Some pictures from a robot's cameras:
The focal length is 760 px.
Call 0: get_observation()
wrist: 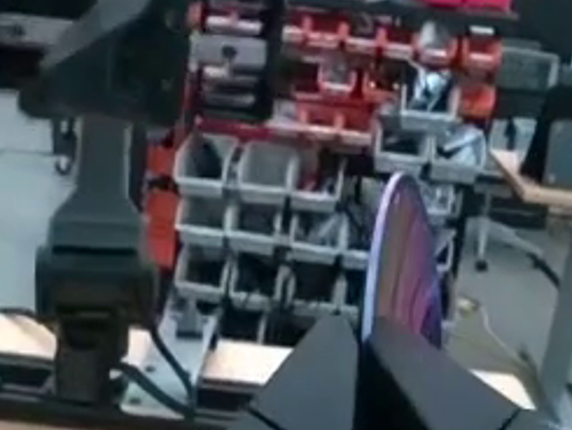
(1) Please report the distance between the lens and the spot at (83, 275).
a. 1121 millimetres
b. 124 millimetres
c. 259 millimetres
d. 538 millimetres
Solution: d
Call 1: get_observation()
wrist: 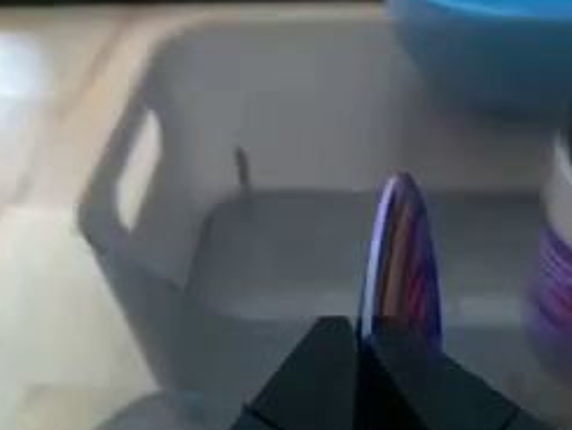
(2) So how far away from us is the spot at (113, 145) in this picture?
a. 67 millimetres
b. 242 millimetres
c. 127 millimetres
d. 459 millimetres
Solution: b
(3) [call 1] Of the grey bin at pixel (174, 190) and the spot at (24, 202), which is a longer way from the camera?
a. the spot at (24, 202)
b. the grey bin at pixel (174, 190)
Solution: a
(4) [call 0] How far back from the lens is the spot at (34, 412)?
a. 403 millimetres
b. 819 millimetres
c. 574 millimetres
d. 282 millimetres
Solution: c
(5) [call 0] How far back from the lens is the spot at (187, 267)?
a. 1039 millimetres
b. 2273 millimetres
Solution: b
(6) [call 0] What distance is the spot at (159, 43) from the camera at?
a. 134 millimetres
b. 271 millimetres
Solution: b
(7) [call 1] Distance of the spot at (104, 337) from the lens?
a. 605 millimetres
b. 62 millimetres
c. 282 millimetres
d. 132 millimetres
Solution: c
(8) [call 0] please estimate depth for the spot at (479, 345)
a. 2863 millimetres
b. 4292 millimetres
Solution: a
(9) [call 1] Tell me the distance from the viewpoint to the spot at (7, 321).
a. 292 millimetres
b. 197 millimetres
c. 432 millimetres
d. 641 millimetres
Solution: a
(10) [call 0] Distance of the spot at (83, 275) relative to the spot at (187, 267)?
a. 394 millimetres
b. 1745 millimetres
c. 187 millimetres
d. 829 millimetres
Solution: b
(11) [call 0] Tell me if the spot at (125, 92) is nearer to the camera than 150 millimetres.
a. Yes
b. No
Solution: b
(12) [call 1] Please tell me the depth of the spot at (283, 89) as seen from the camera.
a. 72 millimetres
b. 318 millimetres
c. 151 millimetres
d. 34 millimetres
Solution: b
